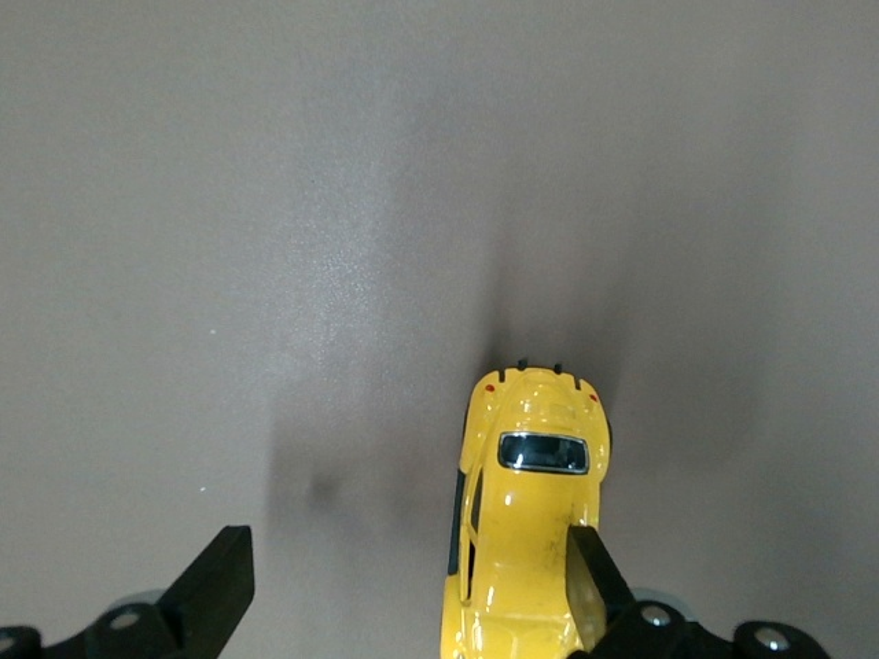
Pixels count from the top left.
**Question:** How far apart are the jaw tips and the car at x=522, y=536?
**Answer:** 0.036 meters

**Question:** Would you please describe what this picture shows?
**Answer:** A shiny yellow toy car sits on a plain grey surface, with the two black fingers of an open gripper at the bottom of the view.

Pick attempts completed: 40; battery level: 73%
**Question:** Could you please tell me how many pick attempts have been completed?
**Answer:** 40 pick attempts

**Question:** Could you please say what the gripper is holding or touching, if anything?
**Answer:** The gripper is open and not holding anything, though its right finger overlaps the yellow toy car in view and may be touching it.

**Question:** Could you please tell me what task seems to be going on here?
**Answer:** Picking up a toy car

